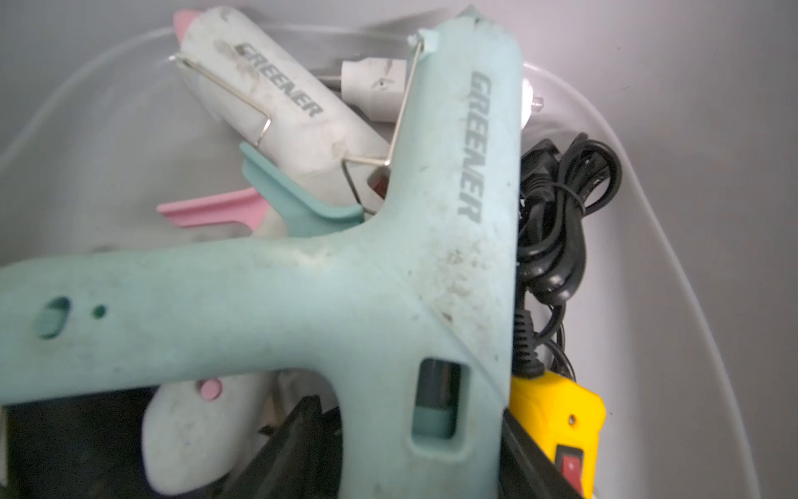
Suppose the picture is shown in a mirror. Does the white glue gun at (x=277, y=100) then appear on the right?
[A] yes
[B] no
A
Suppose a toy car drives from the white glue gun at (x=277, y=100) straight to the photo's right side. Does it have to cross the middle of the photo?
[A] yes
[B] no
A
